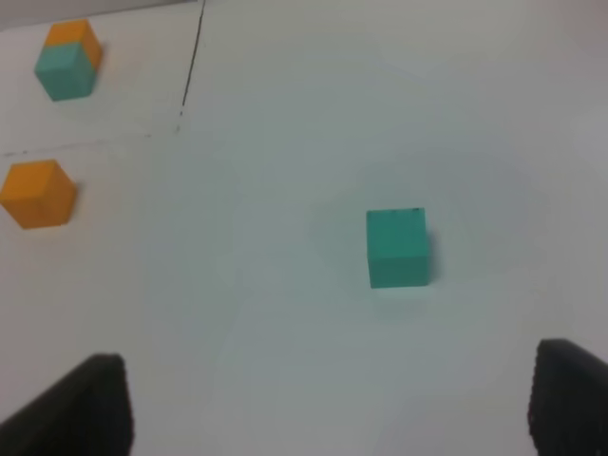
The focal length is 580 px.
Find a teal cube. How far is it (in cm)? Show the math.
Location: (396, 247)
Edges: (397, 209), (401, 287)
Size in pixels = sqrt((401 - 397)^2 + (287 - 209)^2) = 78 px
Actual size: about 5.5 cm
Distance from the camera = focal length * actual size / size in pixels = 580 * 5.5 / 78 = 40.9 cm
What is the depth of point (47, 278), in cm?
45.1
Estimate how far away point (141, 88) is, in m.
0.587
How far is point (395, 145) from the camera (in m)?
0.490
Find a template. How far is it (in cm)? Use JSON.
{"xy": [123, 114], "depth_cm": 56.6}
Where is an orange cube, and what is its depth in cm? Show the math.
Location: (37, 193)
Edges: (34, 161), (42, 227)
Size in pixels = sqrt((42 - 34)^2 + (227 - 161)^2) = 66 px
Actual size: about 5.4 cm
Distance from the camera = focal length * actual size / size in pixels = 580 * 5.4 / 66 = 47.5 cm
